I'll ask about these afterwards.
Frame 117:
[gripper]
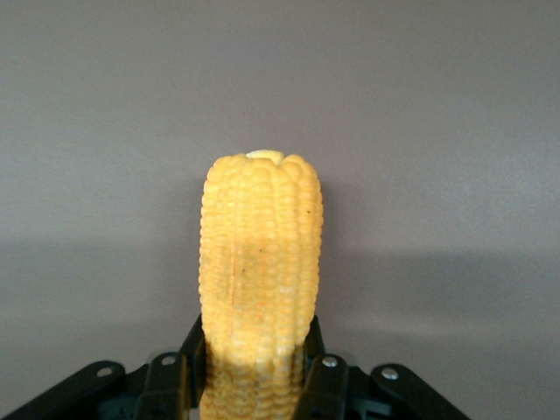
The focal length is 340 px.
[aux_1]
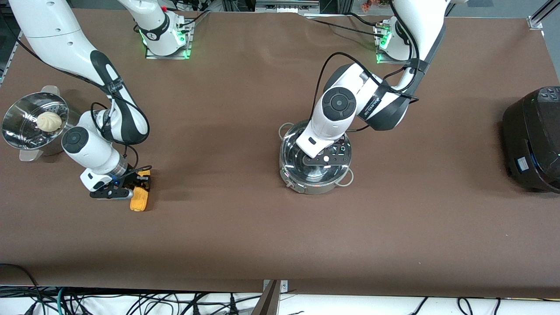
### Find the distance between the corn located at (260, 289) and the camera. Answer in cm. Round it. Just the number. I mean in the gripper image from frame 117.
12

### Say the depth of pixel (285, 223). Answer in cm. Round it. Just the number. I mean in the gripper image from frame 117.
12

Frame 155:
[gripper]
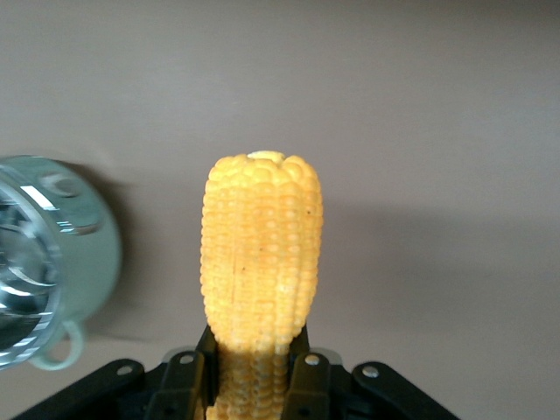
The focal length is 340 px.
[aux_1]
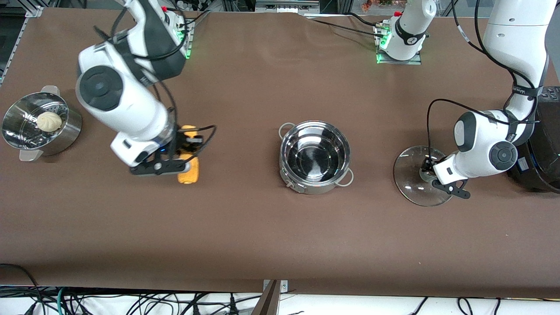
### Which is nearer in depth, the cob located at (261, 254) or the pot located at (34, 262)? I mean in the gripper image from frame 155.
cob

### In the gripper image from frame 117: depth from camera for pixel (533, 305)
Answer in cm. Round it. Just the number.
17

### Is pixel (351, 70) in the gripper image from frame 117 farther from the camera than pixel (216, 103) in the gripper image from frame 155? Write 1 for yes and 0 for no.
0

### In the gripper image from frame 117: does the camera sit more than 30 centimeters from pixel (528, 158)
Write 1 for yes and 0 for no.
0

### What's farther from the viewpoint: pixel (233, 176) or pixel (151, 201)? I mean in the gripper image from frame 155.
pixel (151, 201)

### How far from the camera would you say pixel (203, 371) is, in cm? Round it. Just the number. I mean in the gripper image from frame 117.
13

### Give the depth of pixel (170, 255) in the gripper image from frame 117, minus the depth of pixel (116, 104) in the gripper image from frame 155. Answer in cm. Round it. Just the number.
-27

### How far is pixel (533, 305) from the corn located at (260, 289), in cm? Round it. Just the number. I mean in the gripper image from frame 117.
15

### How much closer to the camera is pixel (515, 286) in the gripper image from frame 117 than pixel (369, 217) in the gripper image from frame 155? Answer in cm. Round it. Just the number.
29

